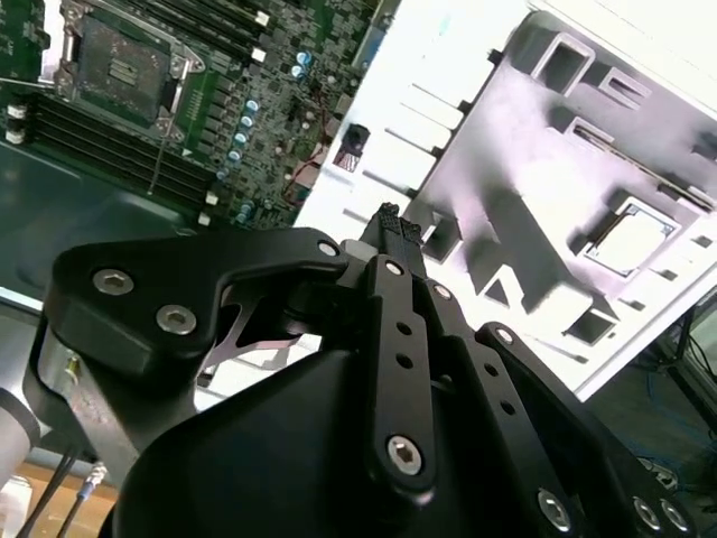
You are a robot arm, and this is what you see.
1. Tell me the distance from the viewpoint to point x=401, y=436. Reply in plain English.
Roughly 0.066 m from the viewpoint.
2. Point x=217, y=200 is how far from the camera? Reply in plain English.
0.348 m from the camera.
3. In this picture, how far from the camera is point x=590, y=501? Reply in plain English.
Somewhere near 0.082 m.
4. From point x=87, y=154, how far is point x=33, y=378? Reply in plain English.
Looks like 0.323 m.
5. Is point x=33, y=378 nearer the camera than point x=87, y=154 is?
Yes
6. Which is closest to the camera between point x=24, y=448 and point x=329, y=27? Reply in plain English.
I'd say point x=329, y=27.
